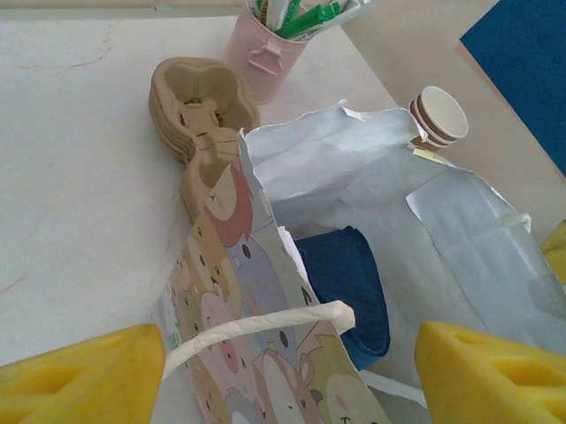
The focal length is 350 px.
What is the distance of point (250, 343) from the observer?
155mm

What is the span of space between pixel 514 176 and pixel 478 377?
0.68 metres

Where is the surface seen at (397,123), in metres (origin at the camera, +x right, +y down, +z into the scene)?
(0.055, -0.043, 0.168)

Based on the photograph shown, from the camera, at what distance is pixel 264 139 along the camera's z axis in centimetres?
13.7

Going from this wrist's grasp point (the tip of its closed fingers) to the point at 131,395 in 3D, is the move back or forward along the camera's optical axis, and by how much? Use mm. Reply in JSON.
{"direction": "back", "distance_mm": 17}

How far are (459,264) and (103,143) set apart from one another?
35.7 centimetres

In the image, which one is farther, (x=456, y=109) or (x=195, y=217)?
(x=456, y=109)

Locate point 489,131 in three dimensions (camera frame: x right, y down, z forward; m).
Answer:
(0.373, -0.146, 0.624)

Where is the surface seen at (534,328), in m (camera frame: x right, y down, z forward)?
(0.127, 0.059, 0.175)

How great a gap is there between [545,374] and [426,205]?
0.14 m

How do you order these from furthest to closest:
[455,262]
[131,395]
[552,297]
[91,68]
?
[91,68], [455,262], [552,297], [131,395]

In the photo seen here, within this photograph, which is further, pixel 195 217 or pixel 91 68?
pixel 91 68

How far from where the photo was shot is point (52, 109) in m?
0.36

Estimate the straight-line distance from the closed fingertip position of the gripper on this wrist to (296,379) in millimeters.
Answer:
46

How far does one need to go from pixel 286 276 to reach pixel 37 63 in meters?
0.42

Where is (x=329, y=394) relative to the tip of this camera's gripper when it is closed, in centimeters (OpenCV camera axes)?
(1.4, 2.6, 2.1)

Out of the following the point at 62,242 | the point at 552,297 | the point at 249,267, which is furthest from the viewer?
the point at 62,242

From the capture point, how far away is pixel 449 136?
47.8 centimetres

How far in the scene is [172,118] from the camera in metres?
0.33

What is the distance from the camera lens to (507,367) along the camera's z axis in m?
0.07

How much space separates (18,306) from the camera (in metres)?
0.28

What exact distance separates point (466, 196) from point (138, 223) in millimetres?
298

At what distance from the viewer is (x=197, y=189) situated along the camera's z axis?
317 mm

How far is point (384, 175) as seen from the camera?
201mm

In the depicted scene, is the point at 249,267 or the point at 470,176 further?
the point at 470,176

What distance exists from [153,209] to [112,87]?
16.3 cm

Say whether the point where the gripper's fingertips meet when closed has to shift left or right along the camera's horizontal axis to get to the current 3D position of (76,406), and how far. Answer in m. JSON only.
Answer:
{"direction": "left", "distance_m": 0.037}
